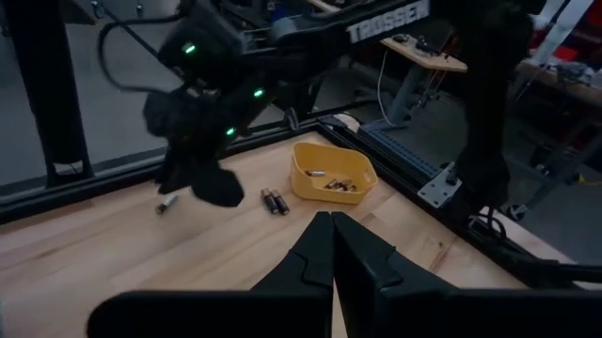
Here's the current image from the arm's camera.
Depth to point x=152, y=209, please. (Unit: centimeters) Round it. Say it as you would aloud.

Forty-three centimetres

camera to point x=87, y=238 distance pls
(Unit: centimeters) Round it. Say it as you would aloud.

Thirty-seven centimetres

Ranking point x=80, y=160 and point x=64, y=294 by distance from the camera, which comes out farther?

Point x=80, y=160

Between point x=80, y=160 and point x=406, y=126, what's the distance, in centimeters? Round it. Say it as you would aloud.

Two hundred sixty-five centimetres

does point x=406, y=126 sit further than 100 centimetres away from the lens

Yes

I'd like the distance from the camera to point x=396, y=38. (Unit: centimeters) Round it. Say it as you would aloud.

Two hundred fifty-two centimetres

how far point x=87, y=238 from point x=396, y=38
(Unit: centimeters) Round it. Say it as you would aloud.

Two hundred sixty-six centimetres

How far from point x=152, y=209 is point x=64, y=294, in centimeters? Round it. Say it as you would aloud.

Fourteen centimetres

